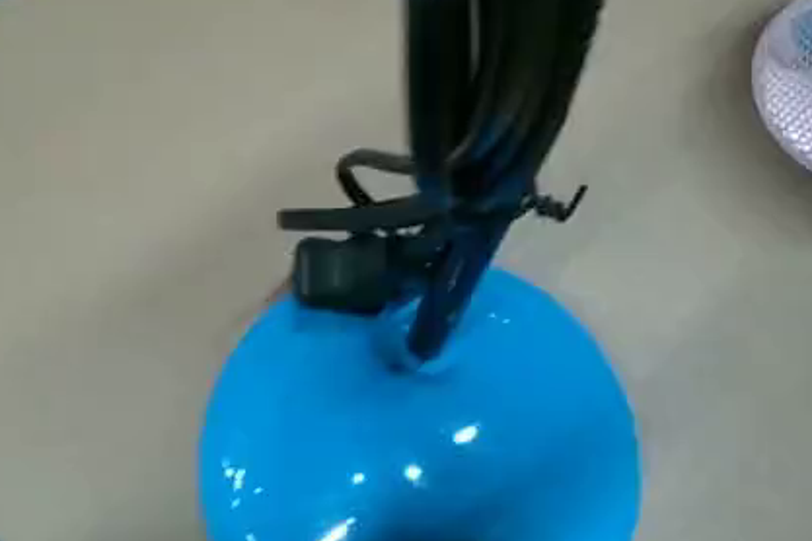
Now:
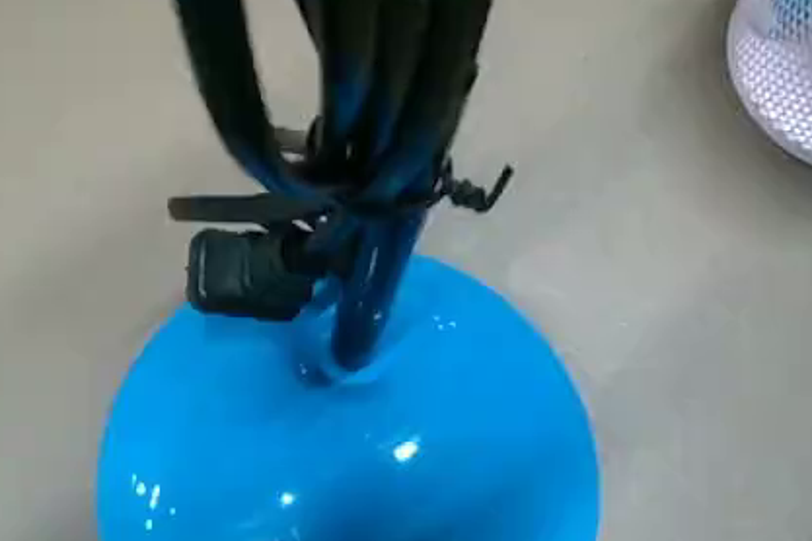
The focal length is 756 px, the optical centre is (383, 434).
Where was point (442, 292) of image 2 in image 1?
[503, 295]
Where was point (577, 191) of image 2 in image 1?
[617, 206]
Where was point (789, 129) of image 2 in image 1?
[809, 149]
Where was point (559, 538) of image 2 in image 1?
[604, 513]
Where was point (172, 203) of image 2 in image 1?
[279, 214]
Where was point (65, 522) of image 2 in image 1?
[166, 496]
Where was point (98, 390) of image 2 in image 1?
[194, 379]
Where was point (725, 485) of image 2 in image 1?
[751, 470]
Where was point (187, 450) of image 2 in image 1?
[276, 432]
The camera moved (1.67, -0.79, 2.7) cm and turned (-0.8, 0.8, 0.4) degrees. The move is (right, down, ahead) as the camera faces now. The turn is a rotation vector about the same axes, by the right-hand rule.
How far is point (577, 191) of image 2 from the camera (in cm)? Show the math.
Match in image 1: (617, 206)
Lens distortion: small
Without the rotation = (617, 206) rotated by (0.8, -0.8, -0.4) degrees = (605, 194)
Disparity in x = 605 - 577 = 28 px
Pixels from centre = 605 - 383 = 222 px
Depth = (focal length * move right - pixels from centre * move ahead) / disparity = (756 * 1.67 - 222 * 2.7) / 28 = (1262.52 - 599.4) / 28 = 663.12 / 28 = 23.7 cm
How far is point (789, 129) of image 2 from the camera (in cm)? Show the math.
Match in image 1: (809, 149)
Lens distortion: small
Without the rotation = (809, 149) rotated by (0.8, -0.8, -0.4) degrees = (795, 136)
Disparity in y = 136 - 129 = 7 px, too small to triangulate
Depth ≈ 24.1 cm
